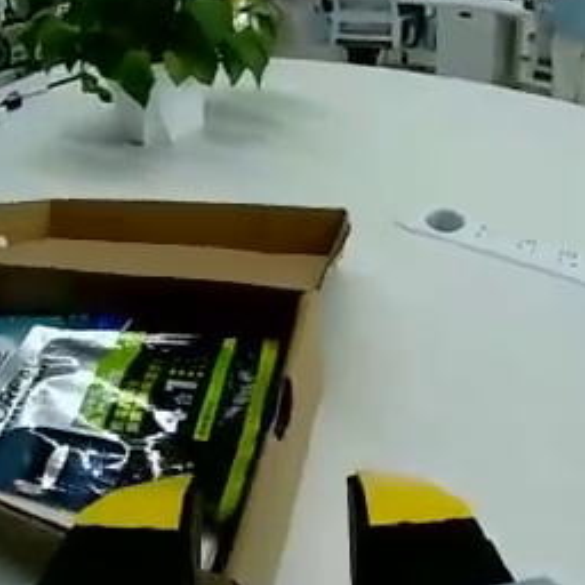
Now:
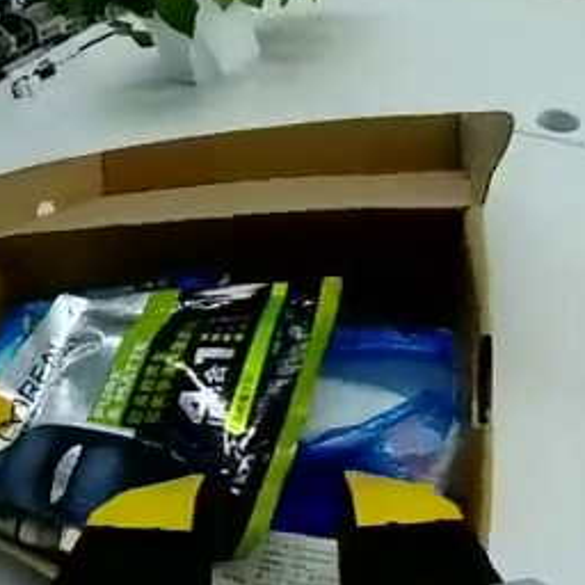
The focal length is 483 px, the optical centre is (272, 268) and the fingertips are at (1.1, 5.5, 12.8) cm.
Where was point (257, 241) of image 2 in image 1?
[156, 296]
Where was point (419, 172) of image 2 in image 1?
[303, 255]
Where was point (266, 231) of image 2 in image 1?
[163, 290]
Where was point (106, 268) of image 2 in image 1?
[42, 299]
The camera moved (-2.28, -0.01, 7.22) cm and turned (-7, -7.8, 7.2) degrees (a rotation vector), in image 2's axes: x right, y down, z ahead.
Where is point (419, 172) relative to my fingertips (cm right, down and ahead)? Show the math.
Match in image 1: (303, 255)
Lens distortion: too large to triangulate
Estimated depth ~ 29.9 cm
Right of the camera ~ 9.6 cm
Down from the camera ~ -6.2 cm
Offset = (right, down, depth) - fingertips = (9.6, -6.2, 29.9) - (1.1, 5.5, 12.8) = (8.5, -11.7, 17.1) cm
If I closed now, would that point be between the fingertips? no
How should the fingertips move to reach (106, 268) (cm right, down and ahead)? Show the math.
Match in image 1: (42, 299)
Lens distortion: too large to triangulate
Estimated depth ~ 25.2 cm
Right of the camera ~ -9.0 cm
Down from the camera ~ 0.0 cm
Offset = (right, down, depth) - fingertips = (-9.0, 0.0, 25.2) - (1.1, 5.5, 12.8) = (-10.1, -5.5, 12.4) cm
If I closed now, would that point be between the fingertips? no
